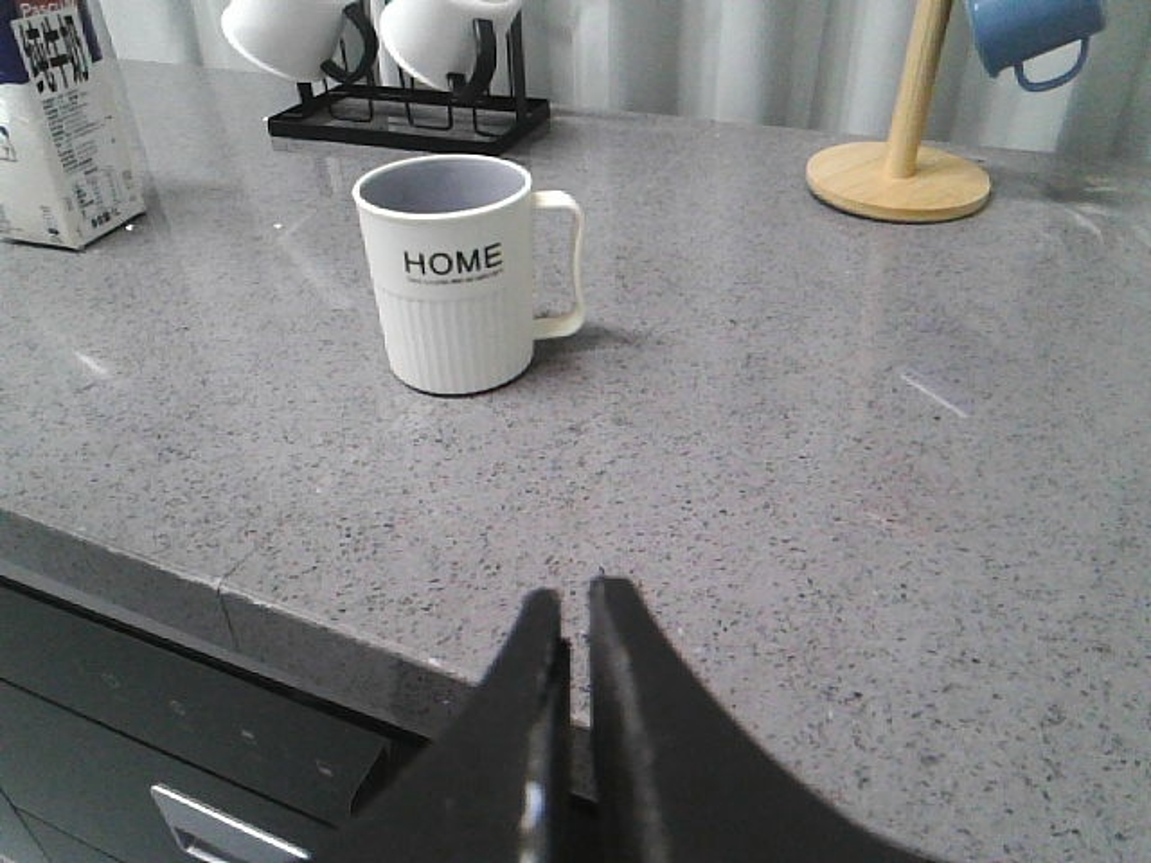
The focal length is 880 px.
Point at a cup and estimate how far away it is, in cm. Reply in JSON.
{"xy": [445, 220], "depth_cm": 35.2}
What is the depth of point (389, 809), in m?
0.067
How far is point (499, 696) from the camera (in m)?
0.085
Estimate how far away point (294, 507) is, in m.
0.355
